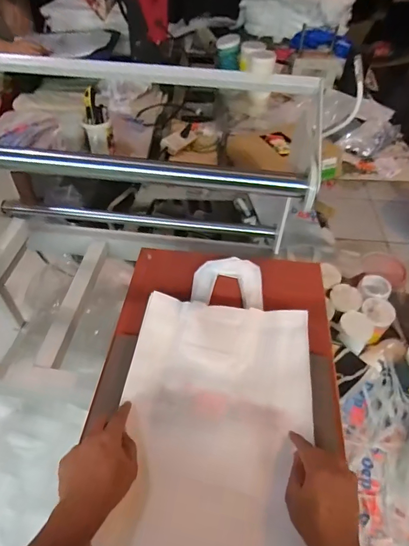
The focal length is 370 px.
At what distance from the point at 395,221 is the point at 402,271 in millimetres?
828

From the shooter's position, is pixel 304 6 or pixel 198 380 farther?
pixel 304 6

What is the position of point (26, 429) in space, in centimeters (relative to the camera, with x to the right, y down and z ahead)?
(-44.5, 39.2, 93.7)

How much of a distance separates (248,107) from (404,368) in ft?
3.486

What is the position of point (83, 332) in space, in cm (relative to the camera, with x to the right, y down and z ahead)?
(-29.5, 14.5, 91.1)

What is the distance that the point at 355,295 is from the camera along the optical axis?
3.801ft

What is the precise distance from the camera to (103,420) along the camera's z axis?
21.49 inches

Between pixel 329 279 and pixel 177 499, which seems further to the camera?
pixel 329 279

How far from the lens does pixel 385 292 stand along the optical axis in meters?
1.194

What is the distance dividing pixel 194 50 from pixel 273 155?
133.4 centimetres

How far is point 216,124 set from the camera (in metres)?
1.359

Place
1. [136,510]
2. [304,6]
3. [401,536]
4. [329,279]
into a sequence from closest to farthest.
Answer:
[136,510] < [401,536] < [329,279] < [304,6]

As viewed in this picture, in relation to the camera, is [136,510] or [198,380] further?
[198,380]

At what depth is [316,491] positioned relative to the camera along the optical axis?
465mm

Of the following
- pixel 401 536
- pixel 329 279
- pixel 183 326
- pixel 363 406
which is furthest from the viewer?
pixel 329 279

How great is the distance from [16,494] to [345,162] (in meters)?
1.284

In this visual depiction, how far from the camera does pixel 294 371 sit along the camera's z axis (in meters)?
0.633

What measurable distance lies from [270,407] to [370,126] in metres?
1.135

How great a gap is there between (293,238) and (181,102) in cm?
71.9

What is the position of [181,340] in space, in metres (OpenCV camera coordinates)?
(-0.042, 0.121, 0.676)

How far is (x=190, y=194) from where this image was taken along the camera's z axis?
116.0 cm

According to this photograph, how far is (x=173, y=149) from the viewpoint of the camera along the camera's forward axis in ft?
3.973

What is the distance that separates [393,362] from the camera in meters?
1.123
